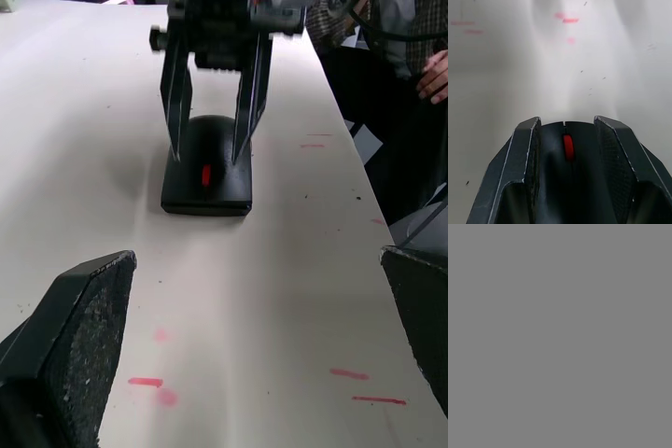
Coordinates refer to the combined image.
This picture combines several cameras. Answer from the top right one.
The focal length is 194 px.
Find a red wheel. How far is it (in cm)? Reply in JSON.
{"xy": [568, 146], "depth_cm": 11.2}
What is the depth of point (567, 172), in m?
0.107
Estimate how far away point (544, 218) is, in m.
0.098
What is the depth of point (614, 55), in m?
0.163
